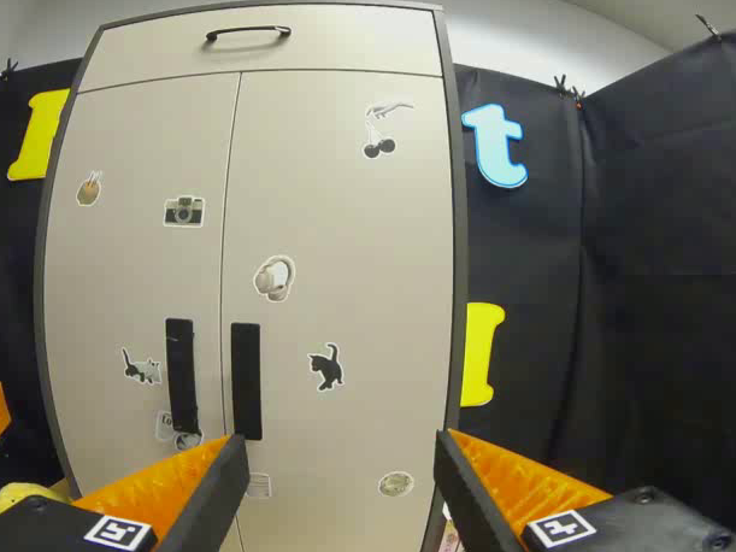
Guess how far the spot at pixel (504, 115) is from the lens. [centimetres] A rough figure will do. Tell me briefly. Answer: Maybe 108 cm.
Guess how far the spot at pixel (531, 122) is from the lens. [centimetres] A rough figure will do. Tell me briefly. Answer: Maybe 107 cm.
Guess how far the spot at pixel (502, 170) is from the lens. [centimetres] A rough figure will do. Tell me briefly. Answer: Maybe 107 cm.
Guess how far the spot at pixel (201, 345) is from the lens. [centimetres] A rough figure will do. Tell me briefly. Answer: Maybe 38 cm.
